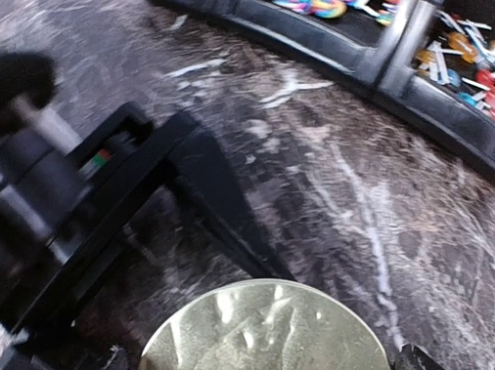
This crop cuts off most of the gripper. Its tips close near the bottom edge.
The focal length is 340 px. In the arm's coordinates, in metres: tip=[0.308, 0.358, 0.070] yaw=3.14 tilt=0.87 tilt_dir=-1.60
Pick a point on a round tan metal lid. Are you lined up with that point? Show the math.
Round tan metal lid: at (264, 354)
Going straight down, the gripper lands at: (261, 368)
Offset right in the picture ≈ 0.001 m
Offset up in the picture ≈ 0.005 m
Picture right, in the arm's axes = (cos(yaw), sin(yaw)) = (cos(3.14), sin(3.14)) = (-1.000, 0.002)
Picture up, in the arm's axes = (-sin(yaw), cos(yaw)) = (-0.002, -1.000)
Move = offset right × picture right + offset up × picture up = 0.001 × (-1.000, 0.002) + 0.005 × (-0.002, -1.000) = (-0.001, -0.005) m
Target = tip + move = (0.308, 0.358) + (-0.001, -0.005) = (0.307, 0.353) m
Distance to move = √((-0.001)² + (-0.005)²) = 0.005 m
Lined up (within 0.02 m)? 0.005 < 0.02, so yes
